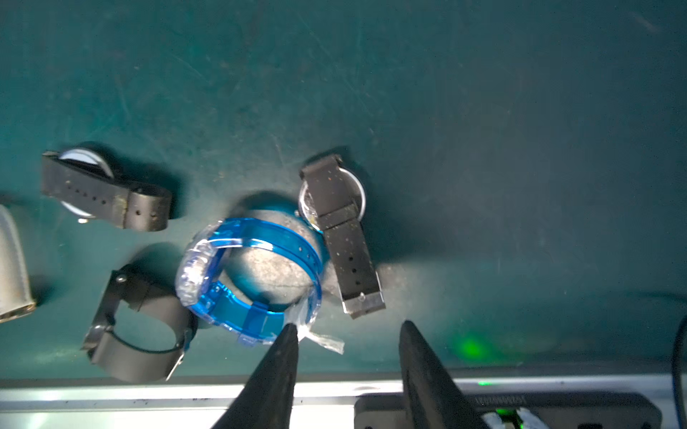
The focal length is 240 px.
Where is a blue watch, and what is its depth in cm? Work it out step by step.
Pixel: (204, 294)
Opposite edges: (192, 240), (315, 317)
Span in the image = sqrt((315 - 192)^2 + (317 - 240)^2) = 145 px
Physical span: about 7.7 cm
Distance from the camera = focal length * physical span / span in the image = 240 * 7.7 / 145 = 12.7 cm
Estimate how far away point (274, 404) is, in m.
0.071
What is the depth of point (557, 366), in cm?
16.4
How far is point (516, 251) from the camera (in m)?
0.151
